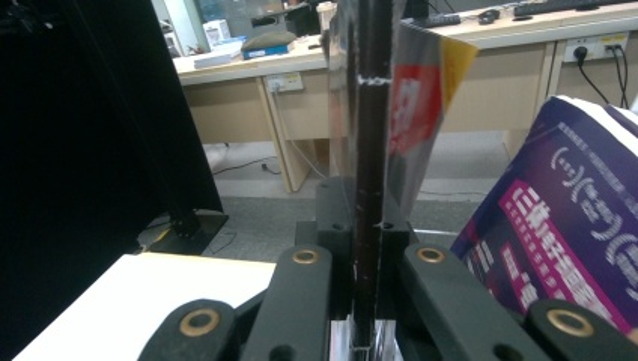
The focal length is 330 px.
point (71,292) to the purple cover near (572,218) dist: 1.54 meters
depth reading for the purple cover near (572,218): 0.16 meters
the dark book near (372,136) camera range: 0.06 meters
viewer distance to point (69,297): 1.21 meters
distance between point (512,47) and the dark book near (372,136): 1.40 meters
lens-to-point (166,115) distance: 1.32 meters
